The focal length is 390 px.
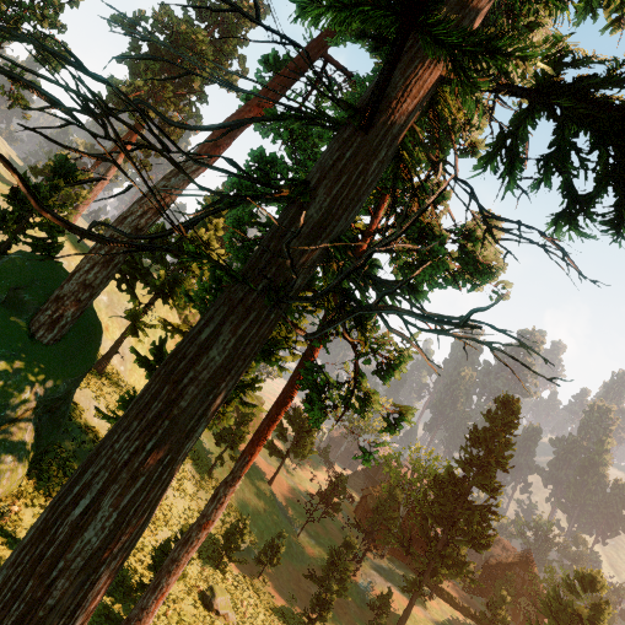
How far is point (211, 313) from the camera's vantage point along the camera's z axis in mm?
7715

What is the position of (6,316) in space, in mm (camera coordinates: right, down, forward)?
(-13264, 68, 17548)

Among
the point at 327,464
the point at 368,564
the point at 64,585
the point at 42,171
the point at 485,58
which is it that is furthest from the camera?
the point at 327,464

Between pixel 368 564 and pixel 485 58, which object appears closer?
pixel 485 58

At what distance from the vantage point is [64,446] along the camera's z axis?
70.8ft

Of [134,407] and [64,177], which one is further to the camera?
[64,177]

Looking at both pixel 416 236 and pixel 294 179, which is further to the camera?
pixel 416 236

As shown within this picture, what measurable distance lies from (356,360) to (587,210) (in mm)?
8352

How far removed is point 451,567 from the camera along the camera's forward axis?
118ft

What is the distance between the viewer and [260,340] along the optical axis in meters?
7.89

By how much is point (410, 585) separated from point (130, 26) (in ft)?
218

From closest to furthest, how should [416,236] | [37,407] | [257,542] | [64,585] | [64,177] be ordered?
[64,585]
[416,236]
[37,407]
[64,177]
[257,542]

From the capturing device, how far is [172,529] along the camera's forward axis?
80.1 ft

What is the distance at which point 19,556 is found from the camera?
681cm

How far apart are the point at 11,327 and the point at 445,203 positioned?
18377mm

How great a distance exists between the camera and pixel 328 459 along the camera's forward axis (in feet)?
245

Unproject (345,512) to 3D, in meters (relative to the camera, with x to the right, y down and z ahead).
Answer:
(4.88, 28.30, 58.82)

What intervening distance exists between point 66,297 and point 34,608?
48.0 ft

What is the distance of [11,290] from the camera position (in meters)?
18.2

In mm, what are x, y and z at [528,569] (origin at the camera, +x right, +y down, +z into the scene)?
(30193, 35358, 57113)

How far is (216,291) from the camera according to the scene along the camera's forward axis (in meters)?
20.4

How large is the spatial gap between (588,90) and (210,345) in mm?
10049

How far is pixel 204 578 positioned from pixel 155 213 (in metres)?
20.9
